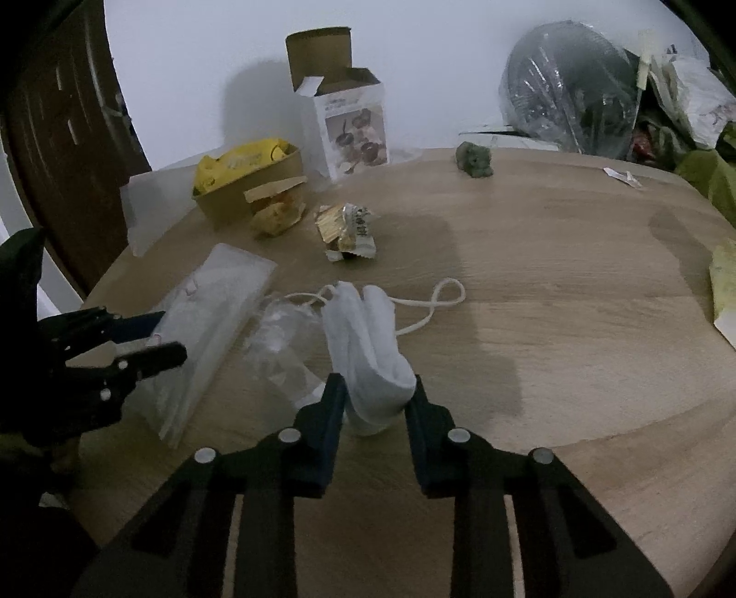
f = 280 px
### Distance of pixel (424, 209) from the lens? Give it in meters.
The depth is 0.274m.

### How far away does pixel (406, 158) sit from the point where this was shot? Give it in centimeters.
About 39.0cm.

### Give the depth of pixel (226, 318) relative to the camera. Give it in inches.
Looks like 7.8in.

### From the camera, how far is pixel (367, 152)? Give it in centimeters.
The depth is 35.4cm.

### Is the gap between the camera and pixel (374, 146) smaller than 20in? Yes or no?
yes

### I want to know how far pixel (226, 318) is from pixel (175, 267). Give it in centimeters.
It's about 19.7cm.

